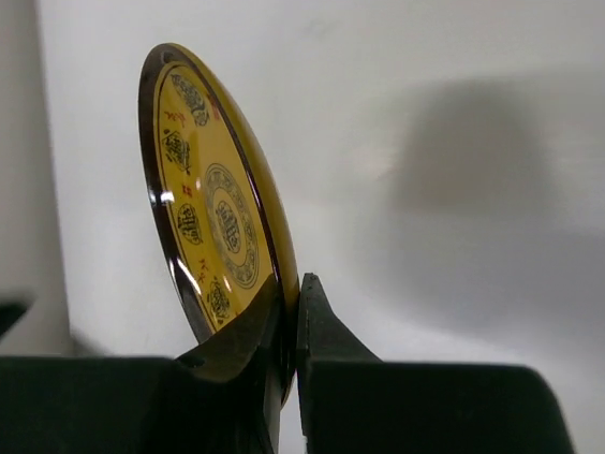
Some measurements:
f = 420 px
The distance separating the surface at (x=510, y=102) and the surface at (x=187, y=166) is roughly 18 centimeters.
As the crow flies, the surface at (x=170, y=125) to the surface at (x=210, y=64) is 22 centimeters.
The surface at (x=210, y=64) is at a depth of 39 centimeters.
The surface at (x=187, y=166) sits 20 centimeters from the camera.
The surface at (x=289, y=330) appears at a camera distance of 11 centimeters.
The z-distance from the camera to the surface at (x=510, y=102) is 23 centimeters.
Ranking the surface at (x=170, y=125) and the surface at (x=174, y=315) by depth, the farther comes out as the surface at (x=174, y=315).
